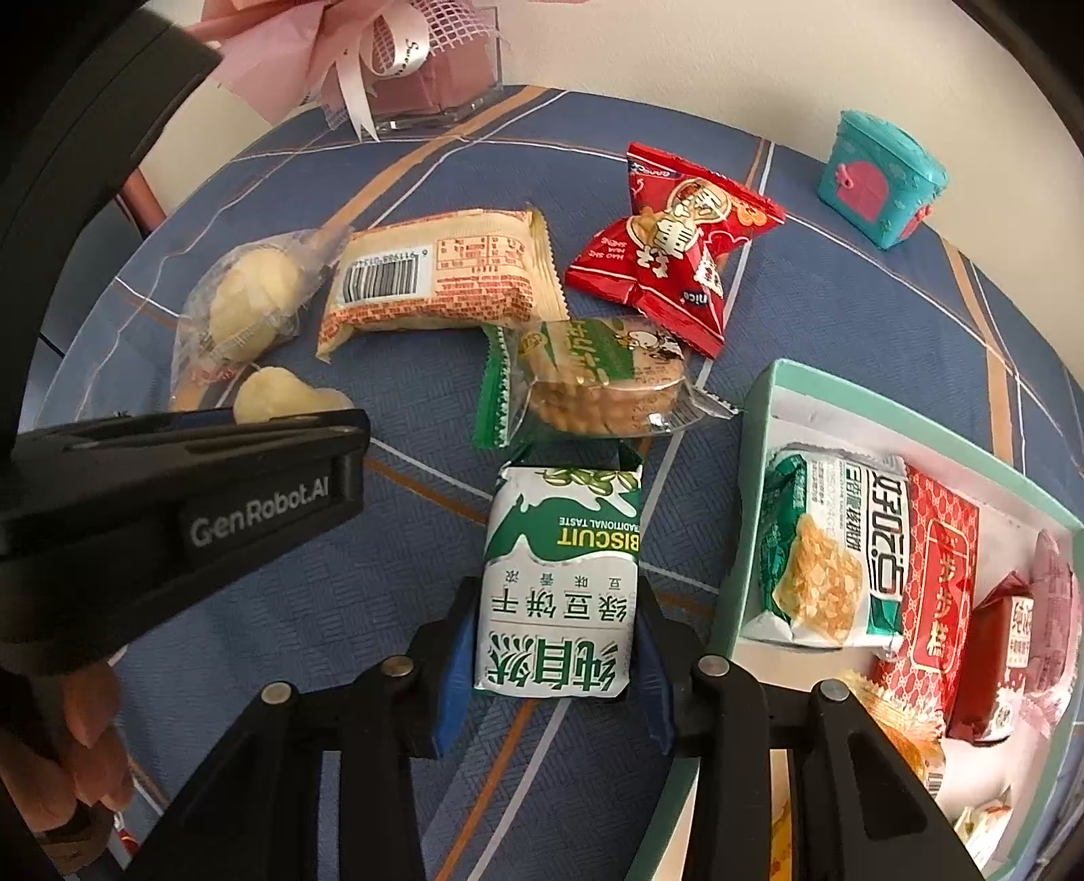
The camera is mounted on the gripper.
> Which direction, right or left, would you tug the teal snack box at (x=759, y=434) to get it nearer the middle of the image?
Left.
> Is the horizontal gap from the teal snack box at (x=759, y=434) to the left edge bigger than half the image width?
Yes.
